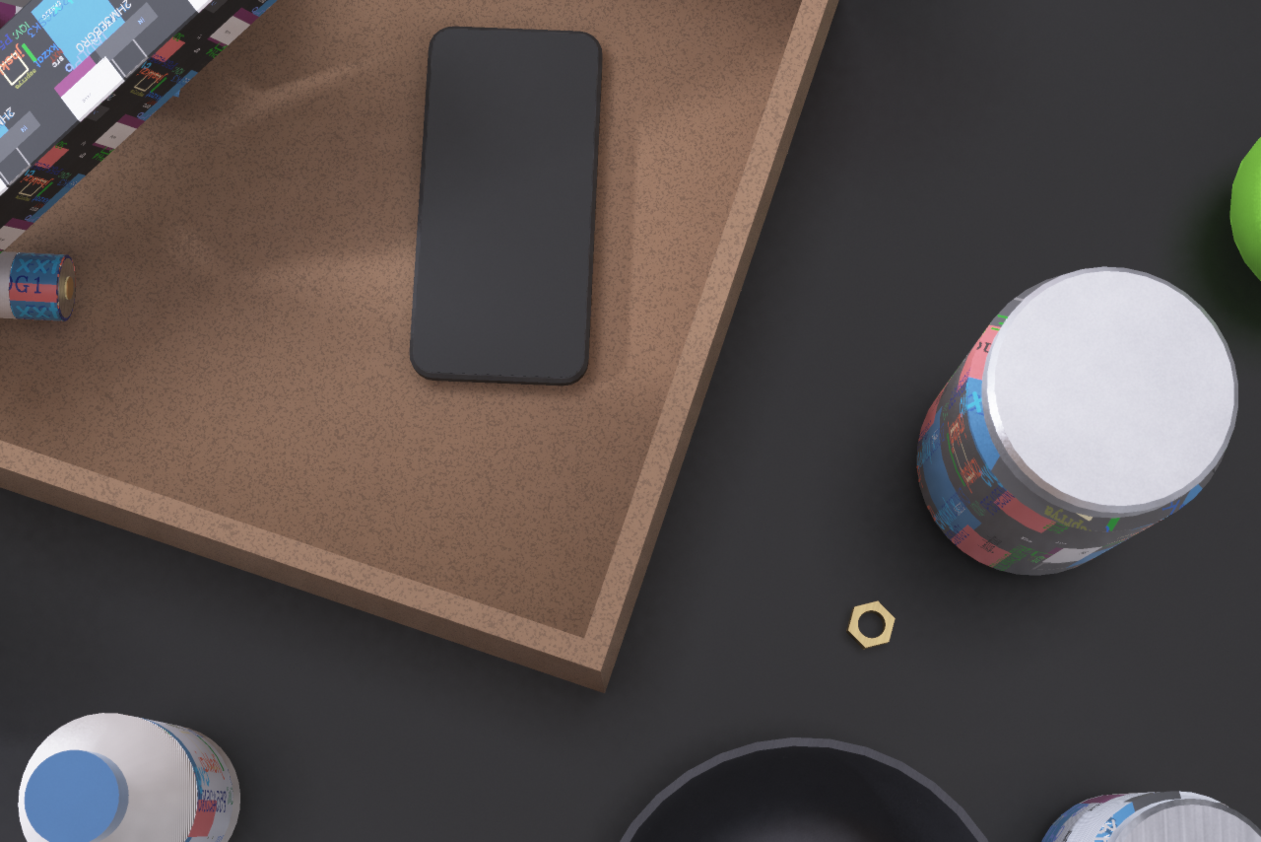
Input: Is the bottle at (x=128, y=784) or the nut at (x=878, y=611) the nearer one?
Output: the bottle
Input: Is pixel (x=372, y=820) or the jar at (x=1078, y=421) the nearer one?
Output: the jar at (x=1078, y=421)
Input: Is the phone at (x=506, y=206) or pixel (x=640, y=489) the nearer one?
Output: pixel (x=640, y=489)
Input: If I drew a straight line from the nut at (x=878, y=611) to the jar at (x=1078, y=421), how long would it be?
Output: 16 cm
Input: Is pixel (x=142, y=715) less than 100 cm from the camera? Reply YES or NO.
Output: YES
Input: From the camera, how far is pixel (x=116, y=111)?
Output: 73 cm
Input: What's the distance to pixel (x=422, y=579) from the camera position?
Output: 80 cm
